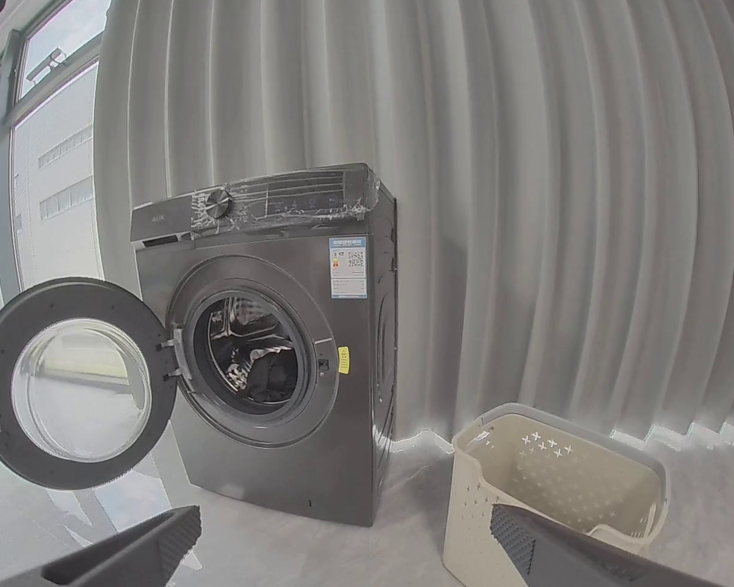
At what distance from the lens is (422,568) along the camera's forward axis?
540 mm

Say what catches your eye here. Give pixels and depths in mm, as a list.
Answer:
- basket (549, 499): 563 mm

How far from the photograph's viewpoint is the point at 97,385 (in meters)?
1.43

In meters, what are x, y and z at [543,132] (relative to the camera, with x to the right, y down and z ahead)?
(0.518, -0.488, 0.831)

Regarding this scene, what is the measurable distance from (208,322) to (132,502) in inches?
26.25

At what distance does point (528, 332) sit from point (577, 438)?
45.6 cm

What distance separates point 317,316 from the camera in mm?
593

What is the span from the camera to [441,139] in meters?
0.93

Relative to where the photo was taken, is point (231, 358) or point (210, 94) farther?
point (210, 94)

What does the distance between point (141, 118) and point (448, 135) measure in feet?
3.71

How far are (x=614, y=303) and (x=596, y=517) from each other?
0.68m

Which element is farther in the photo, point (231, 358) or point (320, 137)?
point (320, 137)

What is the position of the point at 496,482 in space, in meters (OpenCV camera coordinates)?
(0.324, 0.443, 0.640)

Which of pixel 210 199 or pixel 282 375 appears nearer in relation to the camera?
pixel 210 199

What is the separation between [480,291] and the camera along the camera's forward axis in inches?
38.13

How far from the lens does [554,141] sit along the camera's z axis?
2.733ft

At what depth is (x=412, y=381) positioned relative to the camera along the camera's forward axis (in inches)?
40.69

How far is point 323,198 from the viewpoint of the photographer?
54.9 cm
